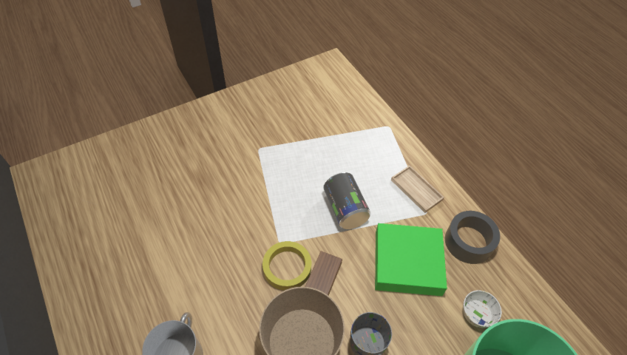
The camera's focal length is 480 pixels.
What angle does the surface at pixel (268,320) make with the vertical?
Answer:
9°
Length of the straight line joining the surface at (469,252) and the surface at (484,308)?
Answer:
11.4 cm
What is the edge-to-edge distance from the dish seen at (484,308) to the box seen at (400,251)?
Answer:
3.9 cm
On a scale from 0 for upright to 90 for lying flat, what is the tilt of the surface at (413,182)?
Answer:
90°
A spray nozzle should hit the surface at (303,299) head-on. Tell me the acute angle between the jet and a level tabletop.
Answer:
9°
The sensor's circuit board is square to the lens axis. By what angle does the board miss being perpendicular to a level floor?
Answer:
55°
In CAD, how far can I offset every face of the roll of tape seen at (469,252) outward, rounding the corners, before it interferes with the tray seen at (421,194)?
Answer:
5.9 cm
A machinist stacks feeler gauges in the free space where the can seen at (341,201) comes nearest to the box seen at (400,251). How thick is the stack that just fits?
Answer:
2.4 cm
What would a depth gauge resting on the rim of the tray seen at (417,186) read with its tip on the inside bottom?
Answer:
0.9 cm
